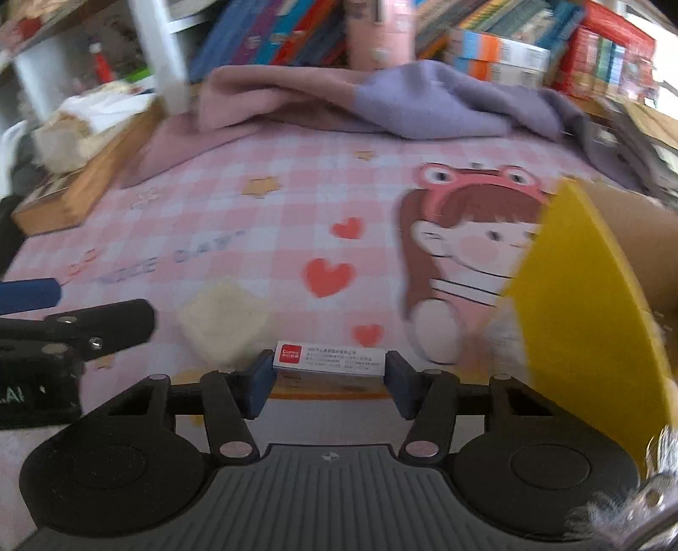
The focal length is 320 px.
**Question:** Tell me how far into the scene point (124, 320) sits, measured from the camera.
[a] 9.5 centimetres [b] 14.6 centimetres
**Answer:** [a] 9.5 centimetres

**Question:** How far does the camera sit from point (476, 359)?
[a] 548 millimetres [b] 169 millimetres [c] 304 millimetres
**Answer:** [b] 169 millimetres

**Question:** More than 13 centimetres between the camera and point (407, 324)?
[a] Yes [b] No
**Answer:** [a] Yes

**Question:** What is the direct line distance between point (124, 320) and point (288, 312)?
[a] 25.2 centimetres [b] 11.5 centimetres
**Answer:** [b] 11.5 centimetres

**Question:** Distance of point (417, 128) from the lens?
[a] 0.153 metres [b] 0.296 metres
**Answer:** [b] 0.296 metres

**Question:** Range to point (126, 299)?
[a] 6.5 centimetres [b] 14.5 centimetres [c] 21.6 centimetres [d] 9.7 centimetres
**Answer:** [c] 21.6 centimetres

